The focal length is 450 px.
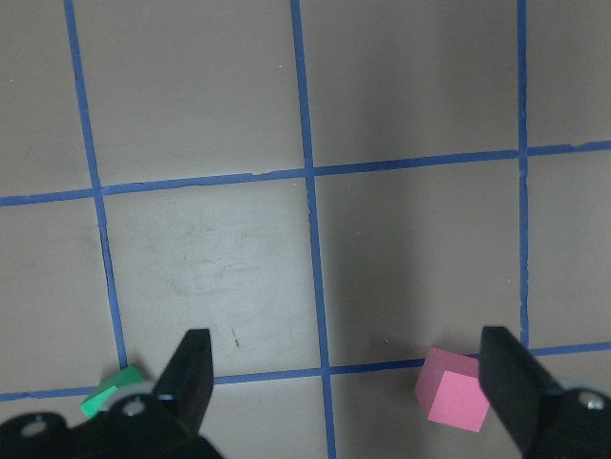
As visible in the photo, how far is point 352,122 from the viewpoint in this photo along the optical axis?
497mm

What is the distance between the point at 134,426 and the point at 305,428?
507 millimetres

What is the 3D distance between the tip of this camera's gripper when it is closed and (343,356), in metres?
0.399

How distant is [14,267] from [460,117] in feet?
1.777

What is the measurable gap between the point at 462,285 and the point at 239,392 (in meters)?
0.299

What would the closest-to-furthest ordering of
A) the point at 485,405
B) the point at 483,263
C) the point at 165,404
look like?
the point at 165,404 → the point at 485,405 → the point at 483,263

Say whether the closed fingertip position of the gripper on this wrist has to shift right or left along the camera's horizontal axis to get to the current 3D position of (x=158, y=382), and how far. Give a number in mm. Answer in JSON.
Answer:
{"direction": "left", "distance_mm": 50}

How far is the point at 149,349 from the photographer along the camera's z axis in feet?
1.766

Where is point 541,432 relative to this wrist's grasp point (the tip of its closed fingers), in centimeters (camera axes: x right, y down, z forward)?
(3.0, -0.1, -7.8)

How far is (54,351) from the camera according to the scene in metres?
0.538

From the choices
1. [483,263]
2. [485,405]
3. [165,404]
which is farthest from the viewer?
[483,263]

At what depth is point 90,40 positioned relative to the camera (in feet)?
1.583

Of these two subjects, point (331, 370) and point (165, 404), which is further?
point (331, 370)

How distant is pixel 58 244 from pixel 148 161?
0.477 feet

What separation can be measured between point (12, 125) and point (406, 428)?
1.910ft

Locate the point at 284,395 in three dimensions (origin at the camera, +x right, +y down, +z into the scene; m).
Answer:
(-0.036, 0.206, 0.547)

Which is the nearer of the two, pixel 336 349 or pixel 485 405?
pixel 485 405

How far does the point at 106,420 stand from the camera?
0.311 feet

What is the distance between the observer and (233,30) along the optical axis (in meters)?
0.482

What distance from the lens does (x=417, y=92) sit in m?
0.493

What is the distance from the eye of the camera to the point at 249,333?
0.536m

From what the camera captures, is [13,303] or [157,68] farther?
[13,303]

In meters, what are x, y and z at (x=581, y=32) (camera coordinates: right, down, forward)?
(0.292, -0.213, 0.483)

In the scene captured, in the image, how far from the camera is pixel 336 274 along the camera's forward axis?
525 millimetres

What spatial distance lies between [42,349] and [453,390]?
48.4 centimetres

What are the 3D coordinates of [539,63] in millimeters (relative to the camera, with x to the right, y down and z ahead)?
(248, -180, 488)

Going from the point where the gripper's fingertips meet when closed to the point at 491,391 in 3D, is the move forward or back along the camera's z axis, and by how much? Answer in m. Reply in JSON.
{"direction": "back", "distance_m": 0.024}
